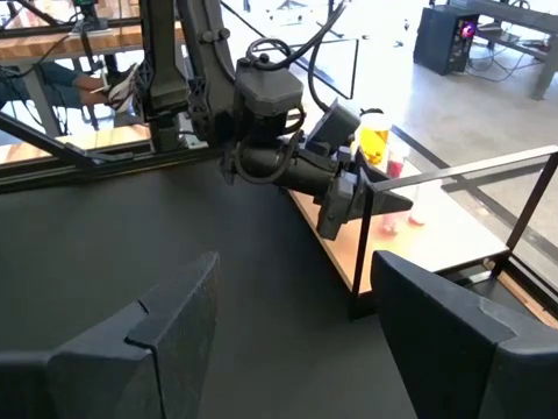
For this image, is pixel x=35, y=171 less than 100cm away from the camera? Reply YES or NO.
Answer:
YES.
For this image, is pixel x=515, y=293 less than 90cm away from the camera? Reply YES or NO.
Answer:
YES.
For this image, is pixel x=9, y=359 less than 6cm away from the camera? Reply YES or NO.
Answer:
YES.
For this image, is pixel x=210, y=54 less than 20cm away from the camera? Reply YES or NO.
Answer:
NO.
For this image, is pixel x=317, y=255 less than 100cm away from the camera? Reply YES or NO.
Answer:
YES.
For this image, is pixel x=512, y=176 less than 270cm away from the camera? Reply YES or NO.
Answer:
YES.
